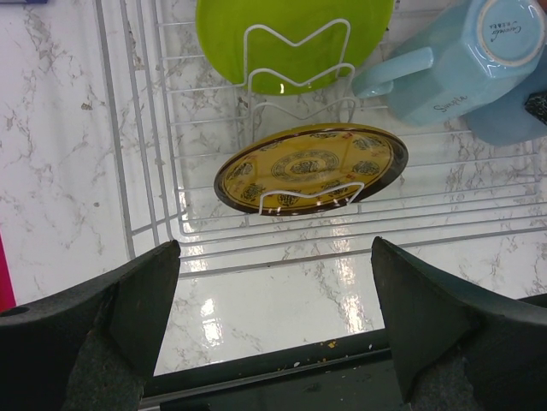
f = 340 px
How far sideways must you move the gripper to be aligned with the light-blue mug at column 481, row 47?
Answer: 13.0 cm to the right.
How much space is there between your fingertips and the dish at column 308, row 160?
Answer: ~12.9 cm.
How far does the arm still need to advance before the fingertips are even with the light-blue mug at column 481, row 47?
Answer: ~13.0 cm.
